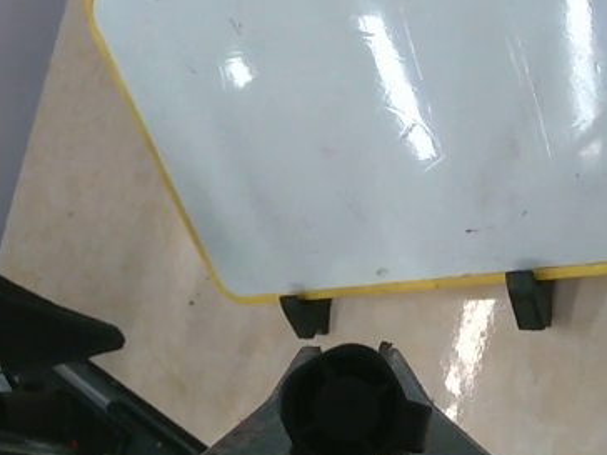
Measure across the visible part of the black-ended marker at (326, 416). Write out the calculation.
Actual span ≈ 1.8 cm
Endpoints: (285, 430), (402, 391)
Apparent span = sqrt((402 - 285)^2 + (430 - 391)^2) = 123 px
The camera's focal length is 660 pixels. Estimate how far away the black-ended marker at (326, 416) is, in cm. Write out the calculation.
Depth = focal length * actual span / apparent span = 660 * 1.8 / 123 = 9.7 cm
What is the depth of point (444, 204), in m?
0.313
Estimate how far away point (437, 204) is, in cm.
31.5
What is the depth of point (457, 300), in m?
0.360
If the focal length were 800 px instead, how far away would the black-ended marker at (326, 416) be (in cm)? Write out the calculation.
Depth = focal length * actual span / apparent span = 800 * 1.8 / 123 = 11.7 cm
